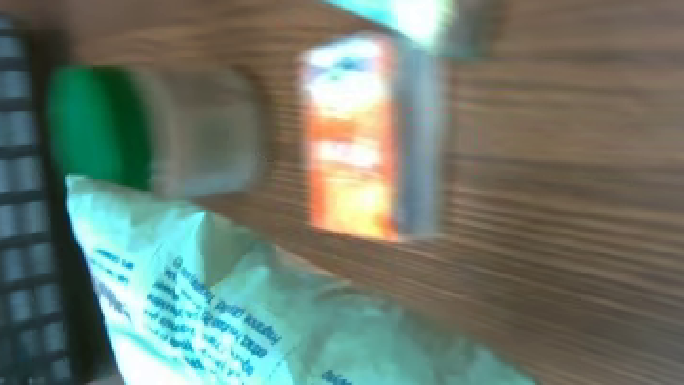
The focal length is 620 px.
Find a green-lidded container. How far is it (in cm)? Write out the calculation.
Location: (155, 126)
Edge pixels: (49, 129), (261, 134)
Apparent size = √((261 − 49)² + (134 − 129)²) = 212 px
Real size ≈ 10.3 cm
Depth = focal length × real size ÷ apparent size = 620 × 10.3 ÷ 212 = 30.1 cm
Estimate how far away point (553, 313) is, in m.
0.215
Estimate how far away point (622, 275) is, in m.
0.194
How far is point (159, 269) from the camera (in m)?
0.098
